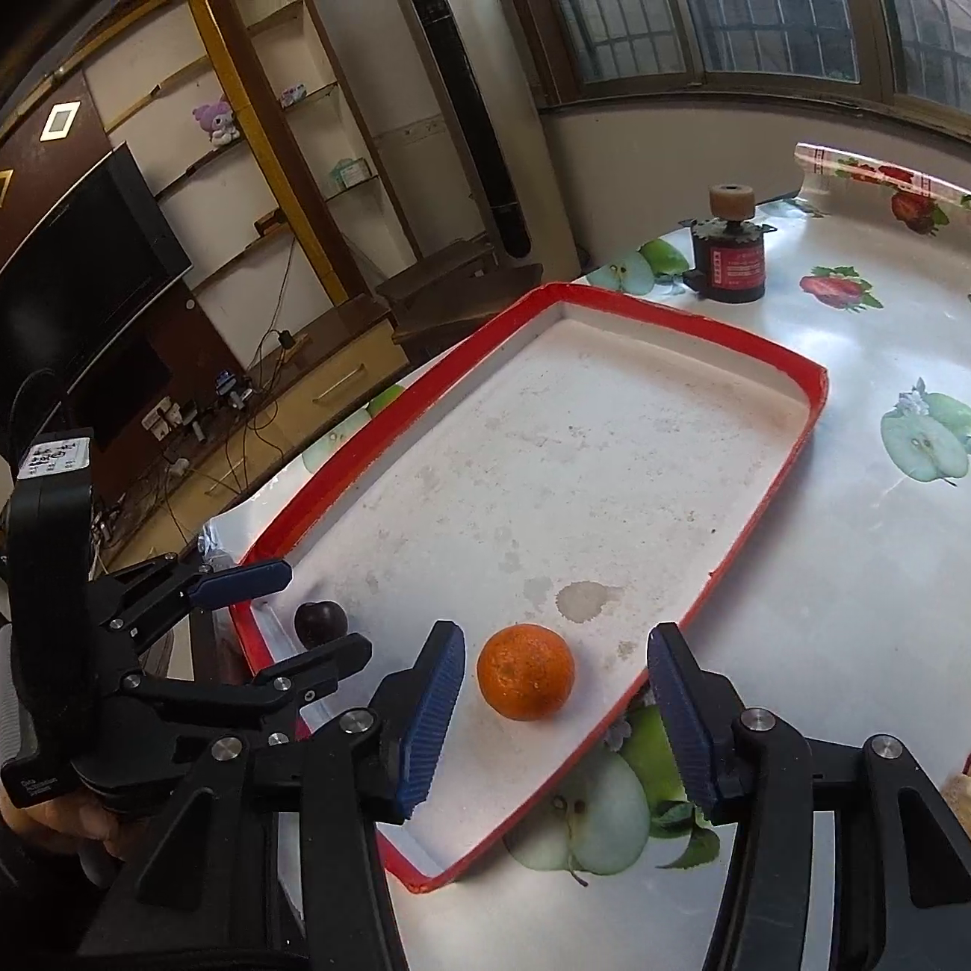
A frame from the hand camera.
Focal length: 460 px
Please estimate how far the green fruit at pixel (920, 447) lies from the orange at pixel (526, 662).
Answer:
About 0.236 m.
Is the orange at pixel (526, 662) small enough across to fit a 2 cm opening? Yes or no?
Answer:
No.
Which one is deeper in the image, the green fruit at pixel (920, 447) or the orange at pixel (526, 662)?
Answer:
Looks like the green fruit.
